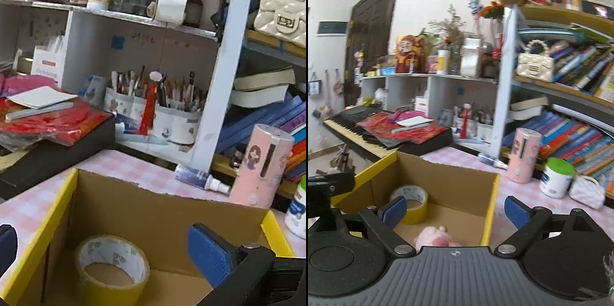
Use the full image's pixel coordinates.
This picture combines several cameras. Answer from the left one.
Depth of pixel (208, 118) from the viewer? Roughly is fine.
0.69 m

What's the depth to the yellow tape roll at (111, 275)? Roughly is fine.
0.38 m

What's the range from the camera to pixel (69, 36)? Roughly is fine.
0.82 m

Compute the depth of pixel (11, 286) in camera coordinates. Roughly is fine.
0.18 m

How far back from the lens is pixel (92, 119)? Roughly is fine.
0.72 m

How far back from the lens is pixel (111, 187)? Roughly is fine.
0.37 m

distance the yellow tape roll at (111, 275) and pixel (111, 187)
Roughly is fine.
0.11 m

Checking: how far is pixel (28, 16) from my camera right now? Roughly is fine.
1.10 m

